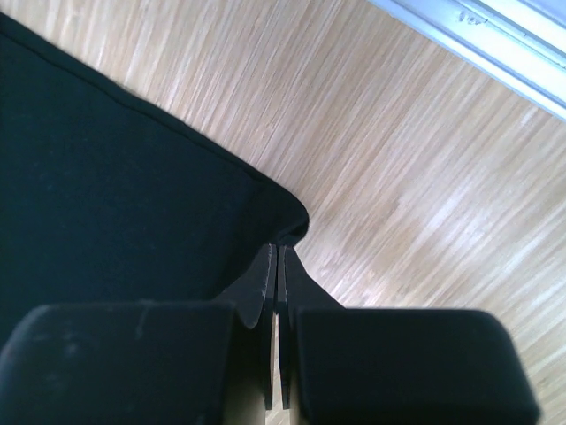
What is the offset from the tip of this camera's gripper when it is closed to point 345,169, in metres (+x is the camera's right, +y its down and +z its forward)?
(0.040, -0.044, 0.062)

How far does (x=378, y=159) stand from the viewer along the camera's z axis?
0.206m

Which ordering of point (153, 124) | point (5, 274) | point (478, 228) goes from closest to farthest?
point (478, 228), point (153, 124), point (5, 274)

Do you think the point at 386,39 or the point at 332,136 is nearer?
the point at 386,39

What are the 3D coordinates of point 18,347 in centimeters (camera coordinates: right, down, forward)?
(-2.5, 1.3, 3.2)

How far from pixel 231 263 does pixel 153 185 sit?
0.078 meters

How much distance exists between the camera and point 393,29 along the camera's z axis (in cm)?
18.1

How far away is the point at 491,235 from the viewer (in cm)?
20.5

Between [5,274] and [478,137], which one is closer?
[478,137]

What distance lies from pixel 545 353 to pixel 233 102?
25.7cm

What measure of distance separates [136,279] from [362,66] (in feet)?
0.750

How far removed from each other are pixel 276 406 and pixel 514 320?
0.636 ft

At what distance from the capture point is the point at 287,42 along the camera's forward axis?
0.195m

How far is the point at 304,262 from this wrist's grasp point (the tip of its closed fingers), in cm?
9.4

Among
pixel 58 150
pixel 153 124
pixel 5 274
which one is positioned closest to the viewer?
pixel 153 124

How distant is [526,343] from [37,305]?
1.305 feet

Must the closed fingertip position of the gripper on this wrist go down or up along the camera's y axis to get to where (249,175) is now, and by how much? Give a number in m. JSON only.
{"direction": "up", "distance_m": 0.042}

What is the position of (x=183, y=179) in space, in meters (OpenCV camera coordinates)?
(-0.069, -0.022, 0.238)

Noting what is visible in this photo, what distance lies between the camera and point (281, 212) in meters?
0.228

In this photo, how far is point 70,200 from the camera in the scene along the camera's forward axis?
267mm

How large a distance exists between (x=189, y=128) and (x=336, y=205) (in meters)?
0.108

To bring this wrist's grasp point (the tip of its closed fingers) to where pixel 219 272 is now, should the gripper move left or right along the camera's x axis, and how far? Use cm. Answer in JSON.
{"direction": "left", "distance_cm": 4.5}

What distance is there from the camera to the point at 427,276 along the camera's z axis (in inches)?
8.80

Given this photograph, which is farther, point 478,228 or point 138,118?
point 138,118

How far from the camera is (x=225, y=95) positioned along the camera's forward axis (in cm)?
21.3

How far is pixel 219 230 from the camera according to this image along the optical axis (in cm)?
24.5

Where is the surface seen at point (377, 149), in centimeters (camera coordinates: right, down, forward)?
(5.5, -3.7, 20.4)
